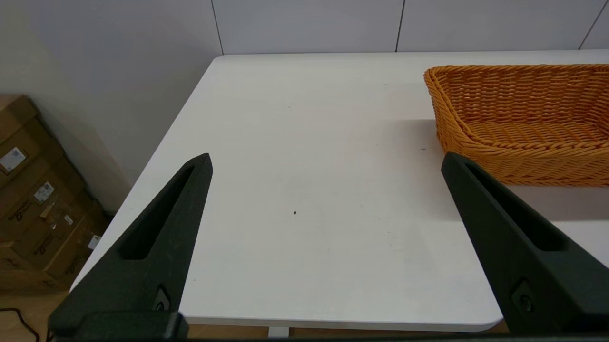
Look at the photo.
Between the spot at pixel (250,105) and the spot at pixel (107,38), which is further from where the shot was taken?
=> the spot at pixel (107,38)
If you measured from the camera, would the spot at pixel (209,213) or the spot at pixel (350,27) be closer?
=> the spot at pixel (209,213)
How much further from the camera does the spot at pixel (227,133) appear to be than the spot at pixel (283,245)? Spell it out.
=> fifteen centimetres
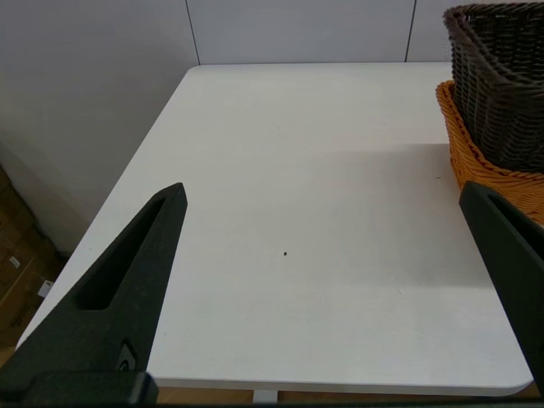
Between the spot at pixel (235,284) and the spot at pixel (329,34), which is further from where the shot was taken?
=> the spot at pixel (329,34)
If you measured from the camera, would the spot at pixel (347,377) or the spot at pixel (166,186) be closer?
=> the spot at pixel (347,377)
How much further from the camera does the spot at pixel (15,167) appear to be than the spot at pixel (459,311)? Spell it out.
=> sixty-four centimetres
